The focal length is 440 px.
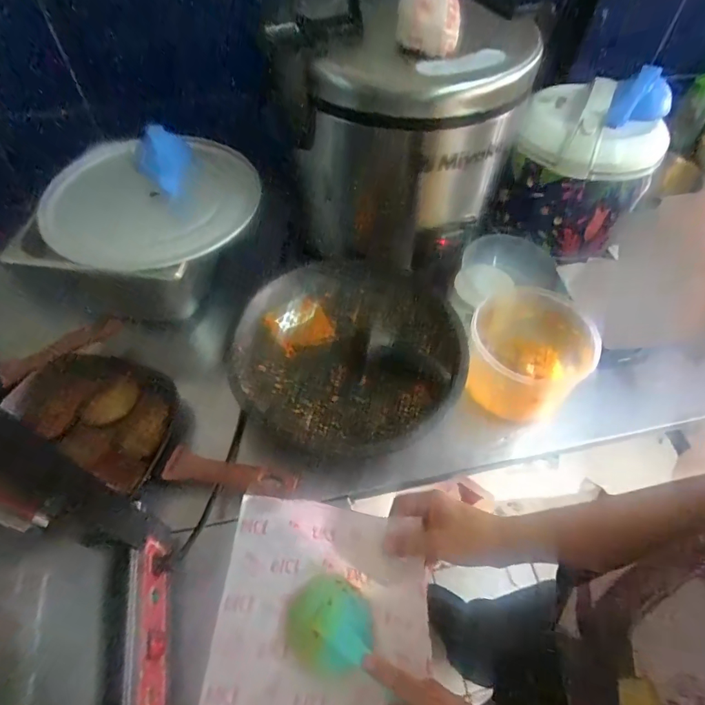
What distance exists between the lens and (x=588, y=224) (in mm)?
765

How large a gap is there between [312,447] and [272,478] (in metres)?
0.065

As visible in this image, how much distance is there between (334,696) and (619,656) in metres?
0.294

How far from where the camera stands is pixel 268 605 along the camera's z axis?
0.521 m

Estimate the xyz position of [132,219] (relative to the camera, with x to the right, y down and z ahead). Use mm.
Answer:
(-444, -269, 884)

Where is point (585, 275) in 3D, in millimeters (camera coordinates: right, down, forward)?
(410, -135, 771)

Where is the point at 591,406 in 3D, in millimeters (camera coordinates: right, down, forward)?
(417, 94, 763)

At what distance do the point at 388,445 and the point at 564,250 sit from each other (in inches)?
20.77

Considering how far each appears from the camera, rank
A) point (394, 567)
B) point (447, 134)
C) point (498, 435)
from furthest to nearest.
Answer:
point (498, 435) → point (447, 134) → point (394, 567)

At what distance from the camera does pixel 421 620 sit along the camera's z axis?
47.8 cm

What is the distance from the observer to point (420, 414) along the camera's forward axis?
58.4cm

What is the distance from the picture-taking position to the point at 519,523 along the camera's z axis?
45.7 centimetres

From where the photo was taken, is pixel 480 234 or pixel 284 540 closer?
pixel 284 540

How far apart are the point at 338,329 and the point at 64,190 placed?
59.8 centimetres

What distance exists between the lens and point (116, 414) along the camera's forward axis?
2.078 ft

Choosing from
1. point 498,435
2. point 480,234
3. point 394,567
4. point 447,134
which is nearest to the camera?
point 394,567

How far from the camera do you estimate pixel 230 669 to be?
485mm

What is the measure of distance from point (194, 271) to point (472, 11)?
57.9 cm

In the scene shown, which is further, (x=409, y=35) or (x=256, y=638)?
(x=409, y=35)

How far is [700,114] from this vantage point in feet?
3.556

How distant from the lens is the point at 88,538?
0.405 meters

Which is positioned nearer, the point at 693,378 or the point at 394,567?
the point at 394,567

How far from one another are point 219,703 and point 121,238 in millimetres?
832
